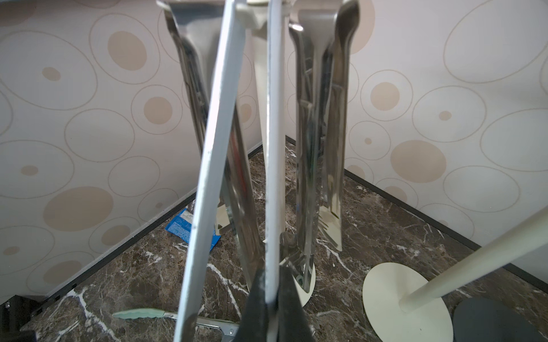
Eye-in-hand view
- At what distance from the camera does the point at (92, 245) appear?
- 0.451 m
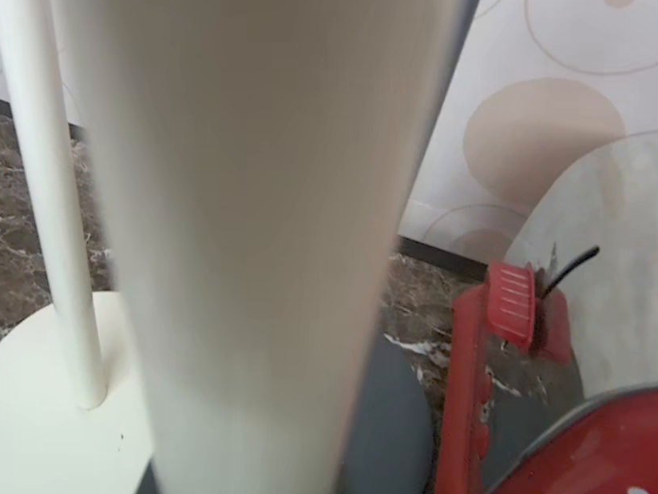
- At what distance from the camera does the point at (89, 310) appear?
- 0.264 m
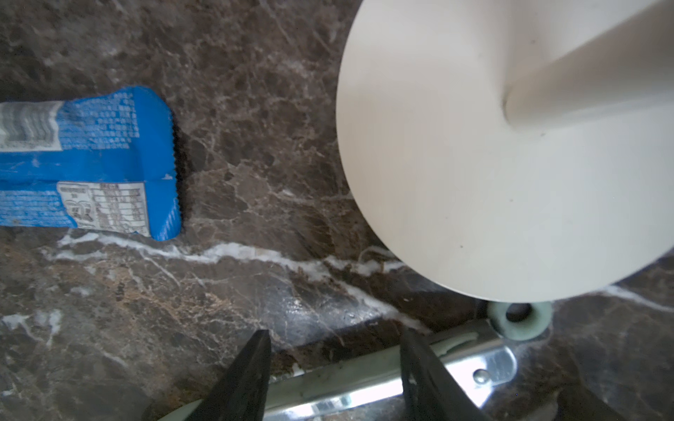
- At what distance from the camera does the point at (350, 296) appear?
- 0.112 m
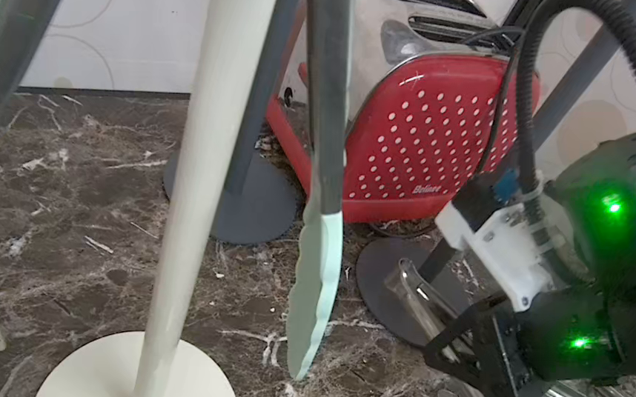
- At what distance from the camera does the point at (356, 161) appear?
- 0.506 m
